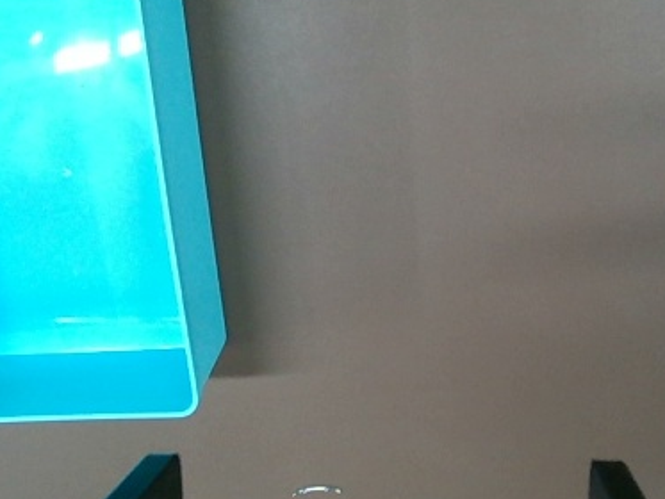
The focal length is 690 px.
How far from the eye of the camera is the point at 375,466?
1.982 feet

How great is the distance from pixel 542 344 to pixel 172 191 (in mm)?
310

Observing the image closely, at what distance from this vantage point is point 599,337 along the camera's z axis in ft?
1.781

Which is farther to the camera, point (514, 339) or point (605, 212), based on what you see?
point (514, 339)

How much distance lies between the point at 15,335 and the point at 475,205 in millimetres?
400

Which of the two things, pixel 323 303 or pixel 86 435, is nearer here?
pixel 323 303

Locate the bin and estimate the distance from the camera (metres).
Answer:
(191, 232), 0.526 metres

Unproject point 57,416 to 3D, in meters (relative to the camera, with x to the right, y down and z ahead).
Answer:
(-0.190, 0.117, 0.517)

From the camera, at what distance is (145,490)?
14.0 centimetres

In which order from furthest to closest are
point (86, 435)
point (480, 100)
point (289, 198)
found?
1. point (86, 435)
2. point (289, 198)
3. point (480, 100)

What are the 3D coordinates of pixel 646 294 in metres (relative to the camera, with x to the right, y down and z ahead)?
(0.252, 0.037, 0.527)

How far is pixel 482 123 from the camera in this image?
513mm

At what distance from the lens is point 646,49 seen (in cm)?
48.0

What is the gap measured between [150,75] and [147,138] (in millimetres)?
114

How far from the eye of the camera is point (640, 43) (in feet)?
1.573

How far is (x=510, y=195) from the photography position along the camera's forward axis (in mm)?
524

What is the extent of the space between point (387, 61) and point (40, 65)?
264 millimetres

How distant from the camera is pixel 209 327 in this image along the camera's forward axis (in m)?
0.554
